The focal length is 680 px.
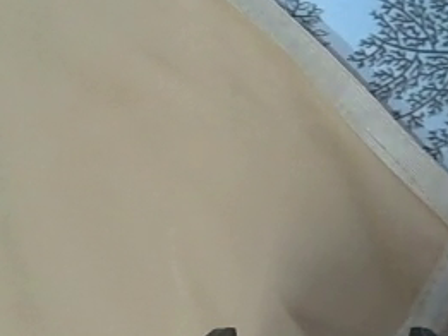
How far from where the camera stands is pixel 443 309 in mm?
147

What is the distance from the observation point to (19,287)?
8.74 inches

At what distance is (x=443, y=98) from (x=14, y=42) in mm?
132

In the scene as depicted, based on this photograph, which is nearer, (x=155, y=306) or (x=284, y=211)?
(x=284, y=211)

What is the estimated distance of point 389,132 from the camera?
6.09 inches

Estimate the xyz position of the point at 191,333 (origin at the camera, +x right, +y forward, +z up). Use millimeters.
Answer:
(-9, 186, -46)

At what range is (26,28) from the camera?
216 millimetres

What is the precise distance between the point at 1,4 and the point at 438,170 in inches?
5.64

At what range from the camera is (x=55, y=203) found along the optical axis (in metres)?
0.212

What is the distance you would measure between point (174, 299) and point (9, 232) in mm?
65

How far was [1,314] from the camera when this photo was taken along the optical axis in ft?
0.746

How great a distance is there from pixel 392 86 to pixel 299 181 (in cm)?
3.2

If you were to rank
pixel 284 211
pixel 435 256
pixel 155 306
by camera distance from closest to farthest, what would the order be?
pixel 435 256 < pixel 284 211 < pixel 155 306

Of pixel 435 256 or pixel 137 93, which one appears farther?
pixel 137 93

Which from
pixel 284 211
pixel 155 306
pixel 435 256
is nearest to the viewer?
pixel 435 256

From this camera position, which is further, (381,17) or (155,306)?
(155,306)

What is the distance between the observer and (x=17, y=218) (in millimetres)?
221

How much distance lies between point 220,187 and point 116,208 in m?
0.036

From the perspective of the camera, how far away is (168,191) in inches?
7.43

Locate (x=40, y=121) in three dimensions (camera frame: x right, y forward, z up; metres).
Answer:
(-0.054, 0.214, 0.013)

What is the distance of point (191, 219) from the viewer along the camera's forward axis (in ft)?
0.608

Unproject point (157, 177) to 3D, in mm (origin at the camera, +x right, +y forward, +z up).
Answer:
(-18, 191, -3)

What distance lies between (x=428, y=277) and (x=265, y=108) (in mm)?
58
